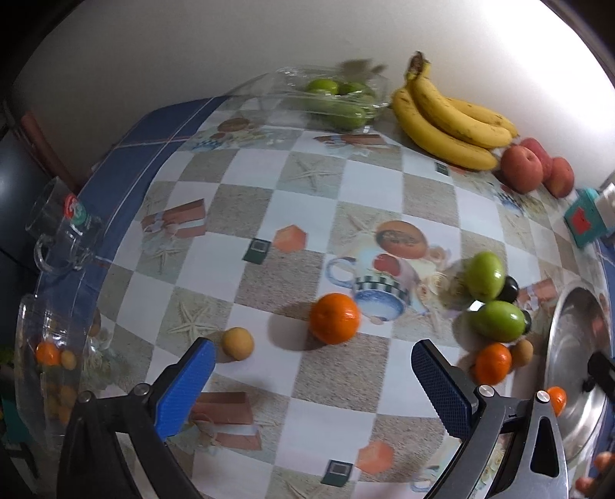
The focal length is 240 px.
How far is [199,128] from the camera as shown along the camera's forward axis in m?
0.309

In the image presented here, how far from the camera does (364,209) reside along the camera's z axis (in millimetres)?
226

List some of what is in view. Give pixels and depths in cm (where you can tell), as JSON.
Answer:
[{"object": "glass mug", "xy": [61, 226]}, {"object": "clear container", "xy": [54, 368]}, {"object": "small tan round fruit", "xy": [238, 343], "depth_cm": 16.0}, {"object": "loose tangerine", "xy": [334, 318], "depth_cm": 15.5}, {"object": "checked tablecloth", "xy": [346, 199], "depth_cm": 23.1}, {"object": "steel plate", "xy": [576, 368]}]

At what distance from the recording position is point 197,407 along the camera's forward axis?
0.157 metres

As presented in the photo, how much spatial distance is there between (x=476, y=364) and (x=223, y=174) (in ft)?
1.063

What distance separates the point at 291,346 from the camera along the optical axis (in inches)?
7.01

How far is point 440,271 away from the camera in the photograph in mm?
198

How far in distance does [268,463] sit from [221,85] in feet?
1.929

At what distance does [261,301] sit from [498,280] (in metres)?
0.207

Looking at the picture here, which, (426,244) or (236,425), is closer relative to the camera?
(236,425)

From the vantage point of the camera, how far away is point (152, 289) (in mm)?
201

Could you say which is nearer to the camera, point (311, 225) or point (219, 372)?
point (219, 372)

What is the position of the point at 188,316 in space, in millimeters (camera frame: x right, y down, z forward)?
(-111, 41, 190)

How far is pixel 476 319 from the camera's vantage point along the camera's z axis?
0.165 meters

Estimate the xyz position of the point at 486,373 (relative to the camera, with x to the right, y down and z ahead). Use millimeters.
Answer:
(140, 83, 137)

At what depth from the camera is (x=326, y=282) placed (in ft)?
0.651

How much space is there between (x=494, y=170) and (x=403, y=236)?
0.235m

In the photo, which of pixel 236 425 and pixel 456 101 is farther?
pixel 456 101
